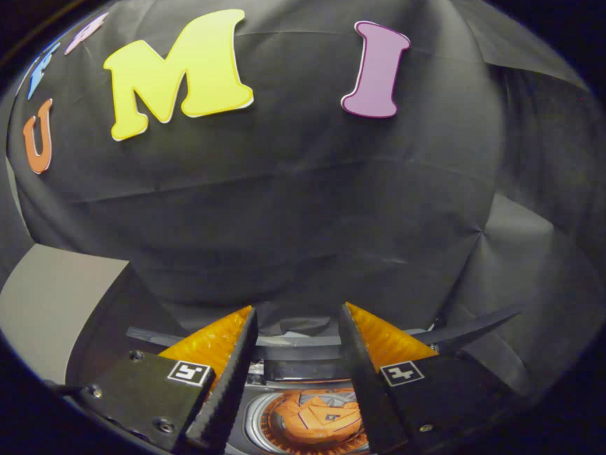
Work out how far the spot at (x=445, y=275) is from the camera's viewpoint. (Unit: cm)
58.7 centimeters
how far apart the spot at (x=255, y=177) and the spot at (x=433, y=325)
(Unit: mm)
834 millimeters
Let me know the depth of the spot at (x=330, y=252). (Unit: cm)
70.2 centimeters
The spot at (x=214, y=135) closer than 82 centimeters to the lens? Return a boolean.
True
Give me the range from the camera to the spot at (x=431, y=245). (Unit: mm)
597 millimeters
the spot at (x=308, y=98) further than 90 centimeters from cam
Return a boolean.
False
